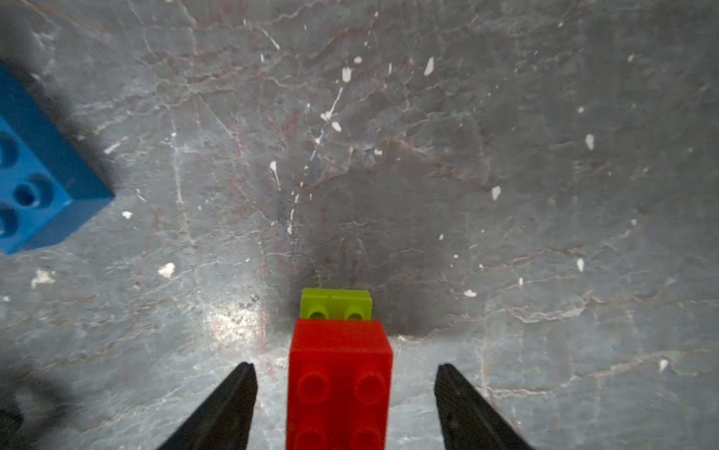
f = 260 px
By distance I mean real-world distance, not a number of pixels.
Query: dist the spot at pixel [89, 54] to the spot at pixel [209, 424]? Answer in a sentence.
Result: I get 13.0 cm.
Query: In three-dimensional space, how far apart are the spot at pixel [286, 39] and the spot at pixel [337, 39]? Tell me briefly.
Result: 2.0 cm or so.
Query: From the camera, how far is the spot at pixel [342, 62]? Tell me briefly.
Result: Approximately 10.6 cm.
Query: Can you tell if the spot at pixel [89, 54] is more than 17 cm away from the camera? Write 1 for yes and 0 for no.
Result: 0
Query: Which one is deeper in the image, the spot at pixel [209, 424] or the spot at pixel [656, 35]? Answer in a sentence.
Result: The spot at pixel [656, 35] sits farther back.
